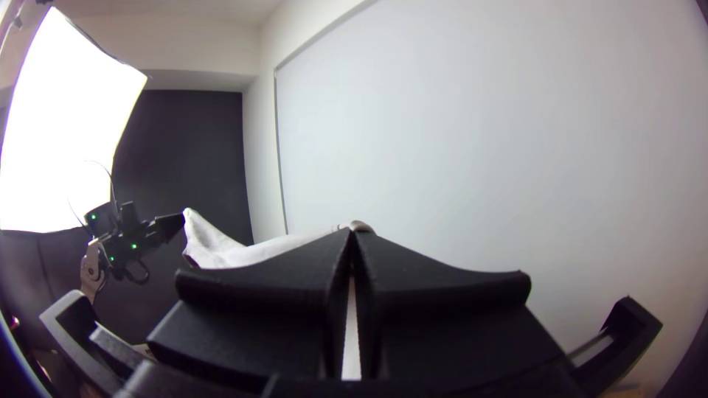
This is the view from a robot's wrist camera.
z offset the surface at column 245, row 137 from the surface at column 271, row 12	0.293 m.
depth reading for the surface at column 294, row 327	0.036 m.
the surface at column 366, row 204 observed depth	0.811 m.
